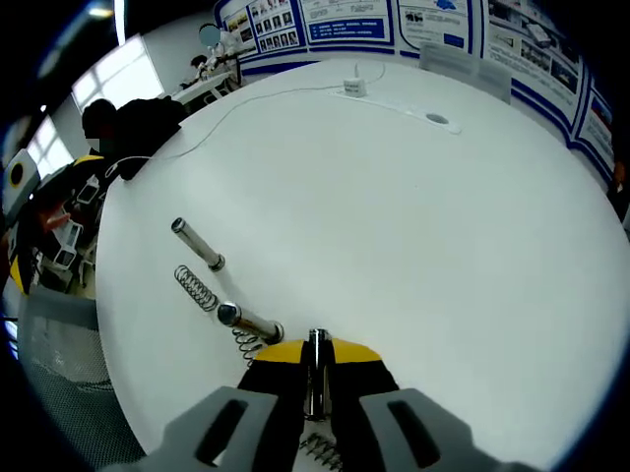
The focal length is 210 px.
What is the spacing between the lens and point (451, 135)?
0.23m

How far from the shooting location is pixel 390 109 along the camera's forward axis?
0.29 m

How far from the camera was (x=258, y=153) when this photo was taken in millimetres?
251

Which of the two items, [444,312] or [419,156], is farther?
[419,156]

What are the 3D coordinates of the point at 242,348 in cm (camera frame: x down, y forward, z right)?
(7.3, 12.4, -5.3)

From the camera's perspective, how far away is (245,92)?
0.50m

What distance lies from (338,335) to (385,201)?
12.0 cm

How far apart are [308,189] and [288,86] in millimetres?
469

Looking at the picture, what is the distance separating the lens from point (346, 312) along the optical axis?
0.13 meters

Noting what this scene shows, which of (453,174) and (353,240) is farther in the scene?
(453,174)

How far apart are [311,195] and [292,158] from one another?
7.1 cm

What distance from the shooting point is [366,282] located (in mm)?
140

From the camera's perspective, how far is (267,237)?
0.564 ft

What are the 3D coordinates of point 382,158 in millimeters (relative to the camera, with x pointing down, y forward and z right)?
(-94, 210, 71)

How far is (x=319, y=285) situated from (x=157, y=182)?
0.35 metres

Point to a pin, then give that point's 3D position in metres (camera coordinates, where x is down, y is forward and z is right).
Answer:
(317, 367), at (0.067, 0.098, -0.001)

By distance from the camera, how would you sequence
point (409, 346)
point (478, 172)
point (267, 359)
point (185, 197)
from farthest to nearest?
point (185, 197) → point (478, 172) → point (409, 346) → point (267, 359)

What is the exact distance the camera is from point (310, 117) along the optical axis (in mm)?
294
